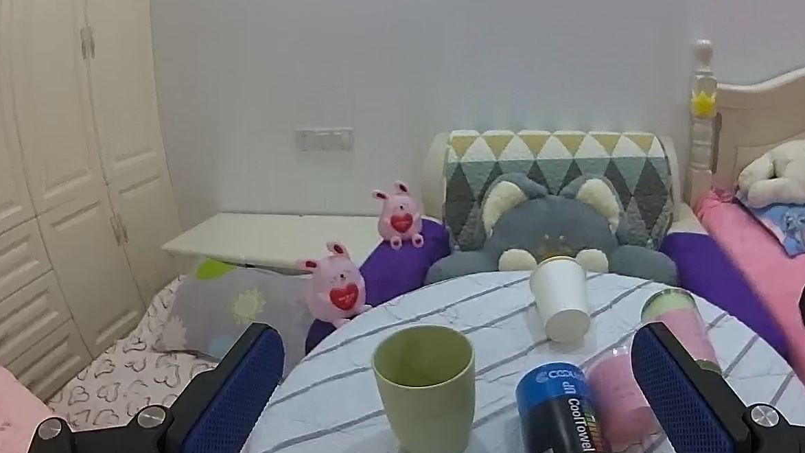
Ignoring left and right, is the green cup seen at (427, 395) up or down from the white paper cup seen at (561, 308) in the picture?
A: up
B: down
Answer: B
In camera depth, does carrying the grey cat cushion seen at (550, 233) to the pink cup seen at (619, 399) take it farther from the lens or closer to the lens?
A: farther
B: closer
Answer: B
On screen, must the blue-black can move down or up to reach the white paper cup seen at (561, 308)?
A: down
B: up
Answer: B
